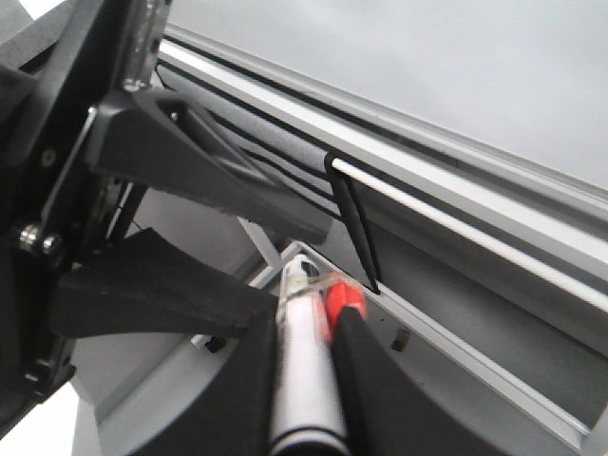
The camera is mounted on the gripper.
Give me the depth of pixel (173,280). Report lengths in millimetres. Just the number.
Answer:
168
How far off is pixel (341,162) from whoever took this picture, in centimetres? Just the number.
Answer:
46.7
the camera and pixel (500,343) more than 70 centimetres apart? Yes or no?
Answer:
Yes.
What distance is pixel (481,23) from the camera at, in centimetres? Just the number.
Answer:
22.9
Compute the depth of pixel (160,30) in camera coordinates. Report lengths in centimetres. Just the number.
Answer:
15.1
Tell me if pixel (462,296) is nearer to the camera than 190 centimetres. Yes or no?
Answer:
Yes.
